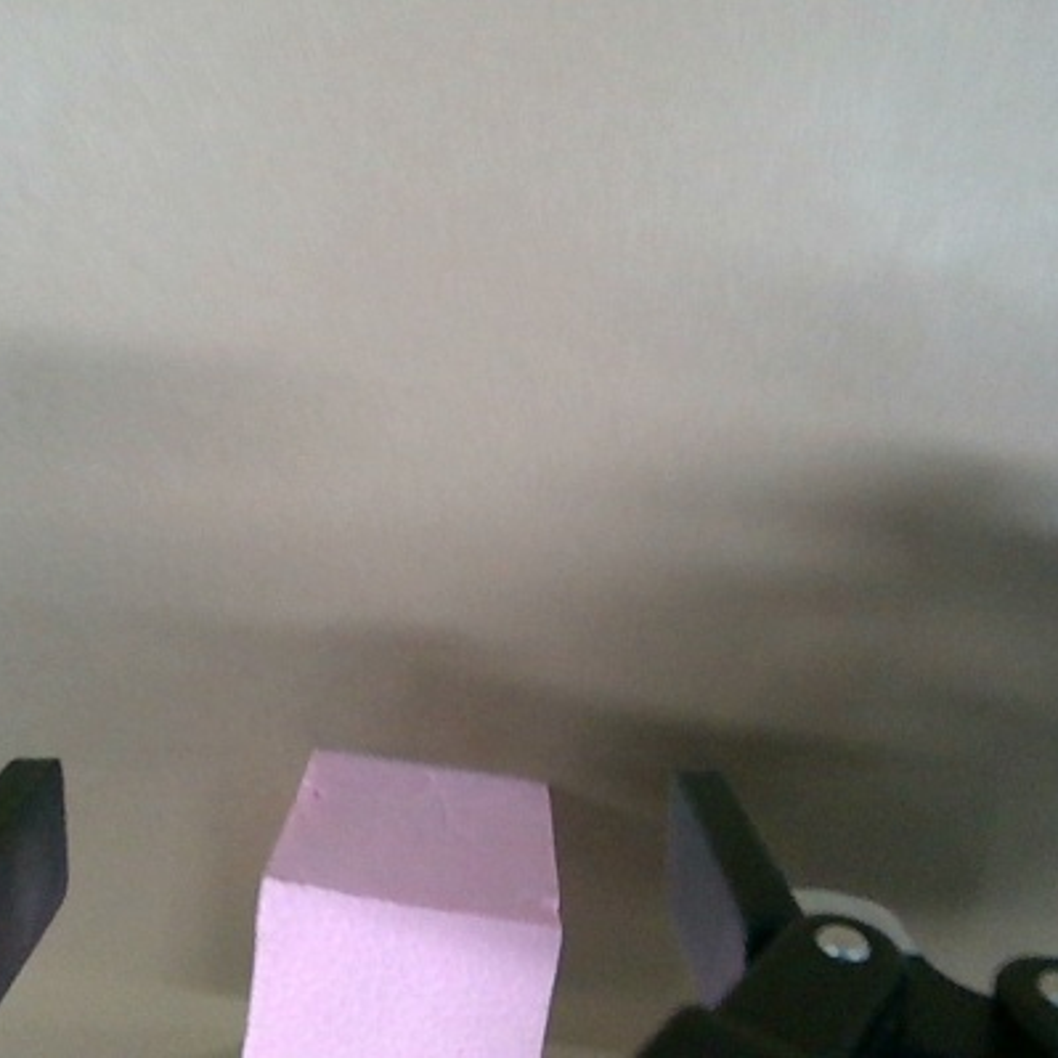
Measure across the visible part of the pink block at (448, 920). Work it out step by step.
True size ~ 5.8 cm
Opposite edges: (262, 902), (557, 931)
Apparent size = sqrt((557 - 262)**2 + (931 - 902)**2) = 296 px
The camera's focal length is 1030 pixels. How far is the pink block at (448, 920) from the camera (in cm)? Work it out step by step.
Depth = focal length * true size / apparent size = 1030 * 5.8 / 296 = 20.2 cm
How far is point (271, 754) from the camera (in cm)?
26.2
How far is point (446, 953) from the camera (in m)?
0.199
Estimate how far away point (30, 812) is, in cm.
13.8
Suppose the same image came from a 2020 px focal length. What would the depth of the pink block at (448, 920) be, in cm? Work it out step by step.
Depth = focal length * true size / apparent size = 2020 * 5.8 / 296 = 39.6 cm
